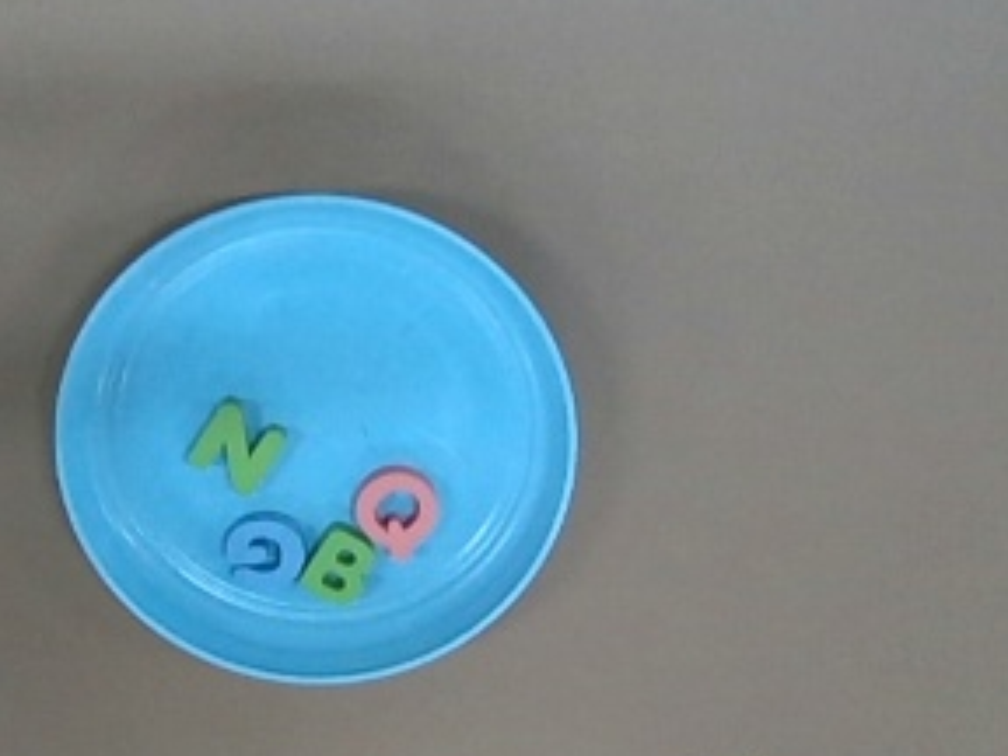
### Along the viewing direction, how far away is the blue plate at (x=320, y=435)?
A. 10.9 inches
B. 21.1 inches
B

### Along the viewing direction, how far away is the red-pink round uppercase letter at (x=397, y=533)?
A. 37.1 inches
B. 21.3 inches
B

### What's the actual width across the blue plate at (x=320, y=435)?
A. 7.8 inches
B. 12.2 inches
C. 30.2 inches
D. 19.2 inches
A

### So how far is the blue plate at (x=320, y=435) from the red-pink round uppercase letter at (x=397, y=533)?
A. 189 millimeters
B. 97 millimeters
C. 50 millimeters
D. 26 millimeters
C

